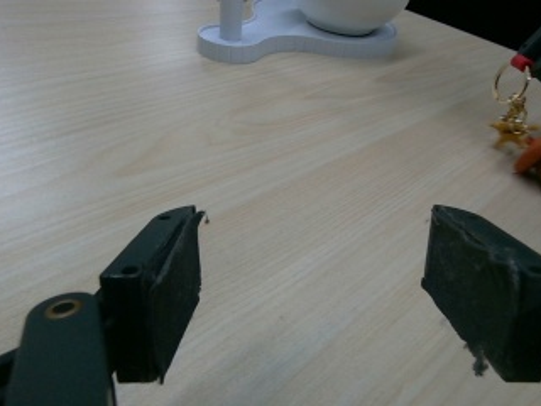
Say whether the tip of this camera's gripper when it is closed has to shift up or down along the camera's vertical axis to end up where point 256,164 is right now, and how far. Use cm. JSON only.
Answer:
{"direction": "up", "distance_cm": 3.0}

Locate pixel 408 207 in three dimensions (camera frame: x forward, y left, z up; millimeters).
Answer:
(204, -78, -2)

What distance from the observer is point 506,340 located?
67mm

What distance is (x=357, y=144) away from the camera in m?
0.246

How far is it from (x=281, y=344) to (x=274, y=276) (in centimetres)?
3.1

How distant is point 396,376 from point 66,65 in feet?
0.985

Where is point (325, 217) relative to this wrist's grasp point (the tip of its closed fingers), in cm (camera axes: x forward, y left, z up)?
(7.7, -1.5, 0.0)

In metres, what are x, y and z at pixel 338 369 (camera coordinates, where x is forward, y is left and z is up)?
(0.132, -0.025, -0.060)

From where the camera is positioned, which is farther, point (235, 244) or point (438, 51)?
point (438, 51)

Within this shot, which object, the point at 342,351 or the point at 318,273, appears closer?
the point at 342,351

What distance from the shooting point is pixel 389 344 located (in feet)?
0.463

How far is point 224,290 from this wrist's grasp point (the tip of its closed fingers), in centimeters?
5.7

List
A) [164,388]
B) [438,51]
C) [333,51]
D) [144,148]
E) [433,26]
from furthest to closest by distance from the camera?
[433,26] > [438,51] > [333,51] > [144,148] > [164,388]

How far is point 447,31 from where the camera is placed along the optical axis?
1.570 feet

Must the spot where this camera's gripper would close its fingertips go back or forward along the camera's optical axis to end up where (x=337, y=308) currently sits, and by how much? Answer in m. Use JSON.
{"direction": "forward", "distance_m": 0.037}

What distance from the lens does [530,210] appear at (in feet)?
0.707

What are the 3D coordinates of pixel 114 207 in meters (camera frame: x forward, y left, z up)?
(0.178, 0.075, -0.002)

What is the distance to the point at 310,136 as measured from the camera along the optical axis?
247 millimetres

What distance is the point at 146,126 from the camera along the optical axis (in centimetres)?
23.3

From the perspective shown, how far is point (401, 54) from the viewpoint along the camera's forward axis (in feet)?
1.275

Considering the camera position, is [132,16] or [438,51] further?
[438,51]

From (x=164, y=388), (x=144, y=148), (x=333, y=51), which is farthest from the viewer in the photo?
(x=333, y=51)

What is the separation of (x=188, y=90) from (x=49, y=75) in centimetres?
9.8

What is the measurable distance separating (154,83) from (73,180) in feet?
0.383

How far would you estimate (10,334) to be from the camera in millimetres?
128

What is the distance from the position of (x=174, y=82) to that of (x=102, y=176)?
0.118 m

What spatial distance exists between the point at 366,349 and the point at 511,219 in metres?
0.133
